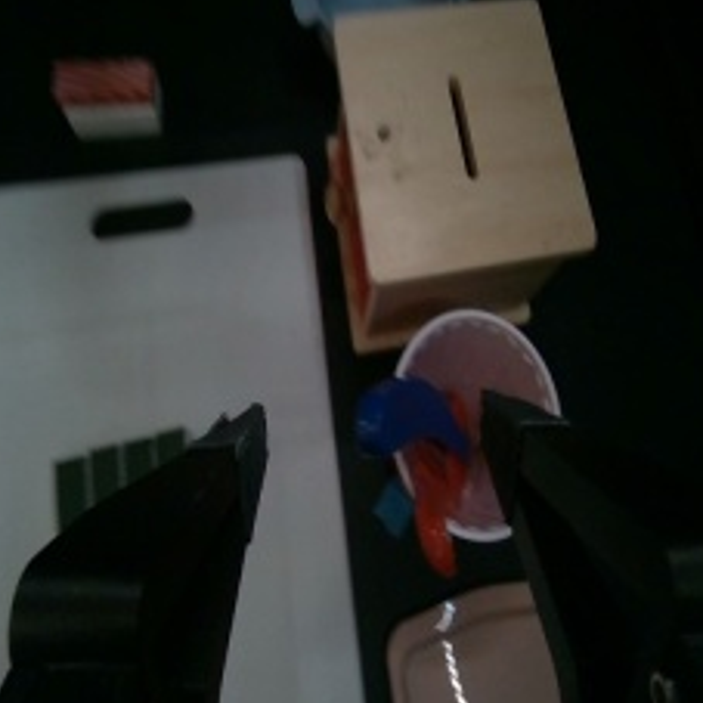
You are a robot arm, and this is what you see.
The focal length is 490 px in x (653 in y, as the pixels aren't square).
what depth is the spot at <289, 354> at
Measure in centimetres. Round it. 39 centimetres.
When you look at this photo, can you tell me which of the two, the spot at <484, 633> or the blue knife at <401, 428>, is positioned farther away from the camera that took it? The spot at <484, 633>.
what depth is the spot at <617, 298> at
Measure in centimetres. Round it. 43 centimetres.
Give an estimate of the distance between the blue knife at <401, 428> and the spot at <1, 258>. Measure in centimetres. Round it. 35 centimetres.
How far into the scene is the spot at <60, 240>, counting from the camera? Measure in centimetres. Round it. 40 centimetres.
